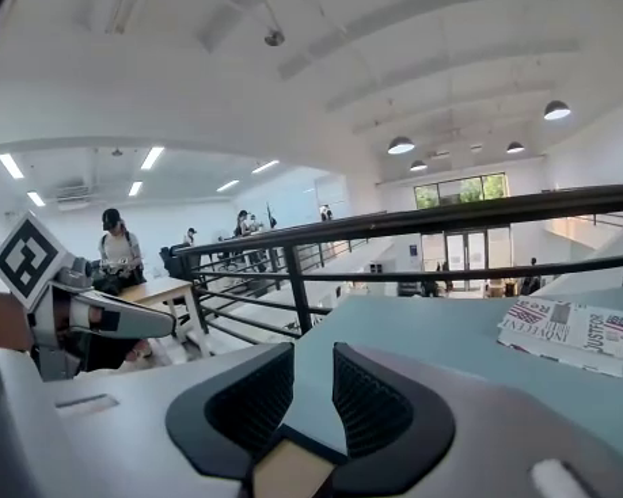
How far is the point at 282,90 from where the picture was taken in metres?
2.81

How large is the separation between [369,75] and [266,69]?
5.679ft

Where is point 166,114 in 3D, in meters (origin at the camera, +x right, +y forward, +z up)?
(-1.464, 1.548, 1.344)

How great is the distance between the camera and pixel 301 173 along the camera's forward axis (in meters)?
4.87

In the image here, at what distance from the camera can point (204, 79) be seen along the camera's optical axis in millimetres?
1780

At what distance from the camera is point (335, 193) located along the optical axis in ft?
15.64

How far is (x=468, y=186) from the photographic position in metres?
4.60

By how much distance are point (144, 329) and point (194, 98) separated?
103.54 inches

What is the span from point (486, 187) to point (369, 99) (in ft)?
12.99

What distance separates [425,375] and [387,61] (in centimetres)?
400.7

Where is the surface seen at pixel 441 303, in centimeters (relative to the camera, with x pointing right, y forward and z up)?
(35.3, 49.0, -14.9)

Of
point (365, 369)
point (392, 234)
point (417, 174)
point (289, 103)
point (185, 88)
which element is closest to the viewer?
point (365, 369)

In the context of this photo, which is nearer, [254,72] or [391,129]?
[254,72]

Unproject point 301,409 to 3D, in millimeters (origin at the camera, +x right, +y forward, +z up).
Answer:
(-14, 267, -246)

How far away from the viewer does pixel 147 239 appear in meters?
4.42

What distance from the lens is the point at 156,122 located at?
149.4 centimetres

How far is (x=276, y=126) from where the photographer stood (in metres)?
2.80

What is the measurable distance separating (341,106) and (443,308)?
4.18 m

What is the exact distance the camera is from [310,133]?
11.358 feet

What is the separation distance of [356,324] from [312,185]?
15.364 feet

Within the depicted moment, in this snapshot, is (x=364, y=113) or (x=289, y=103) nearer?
(x=289, y=103)

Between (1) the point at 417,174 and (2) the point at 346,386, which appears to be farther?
(1) the point at 417,174

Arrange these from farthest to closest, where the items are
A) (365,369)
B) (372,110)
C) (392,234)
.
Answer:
(372,110) → (392,234) → (365,369)
